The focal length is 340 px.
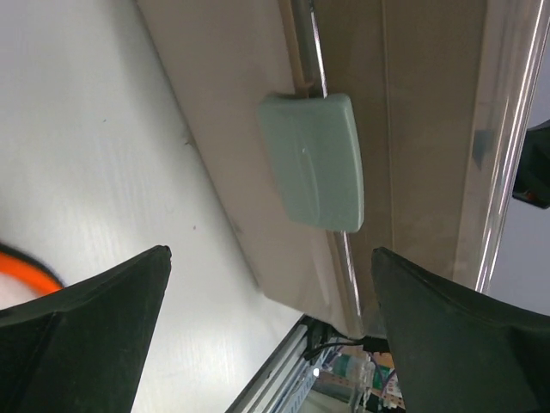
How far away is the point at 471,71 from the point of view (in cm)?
17.6

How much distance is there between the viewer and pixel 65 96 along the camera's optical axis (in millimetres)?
184

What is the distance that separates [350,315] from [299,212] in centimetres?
12.1

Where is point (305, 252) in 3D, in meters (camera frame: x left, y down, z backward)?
(-0.026, 0.035, -0.269)

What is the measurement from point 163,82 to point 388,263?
20.1cm

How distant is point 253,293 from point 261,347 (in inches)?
3.12

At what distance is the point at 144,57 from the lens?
8.86 inches

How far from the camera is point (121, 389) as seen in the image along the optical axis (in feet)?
0.344

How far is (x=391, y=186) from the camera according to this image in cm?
23.1

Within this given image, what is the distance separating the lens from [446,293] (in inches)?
3.55

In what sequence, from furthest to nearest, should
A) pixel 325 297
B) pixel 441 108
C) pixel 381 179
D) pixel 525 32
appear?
pixel 325 297
pixel 381 179
pixel 441 108
pixel 525 32

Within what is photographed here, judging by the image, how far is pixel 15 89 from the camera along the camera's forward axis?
0.536 feet

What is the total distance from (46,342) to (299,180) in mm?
163

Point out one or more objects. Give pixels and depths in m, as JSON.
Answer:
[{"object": "green latch", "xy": [314, 160], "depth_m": 0.197}]

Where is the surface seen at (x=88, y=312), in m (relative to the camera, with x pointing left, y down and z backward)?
(0.048, 0.027, -0.086)

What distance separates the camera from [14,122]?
164 mm

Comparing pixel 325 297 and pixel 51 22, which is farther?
pixel 325 297

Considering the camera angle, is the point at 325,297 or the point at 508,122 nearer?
the point at 508,122
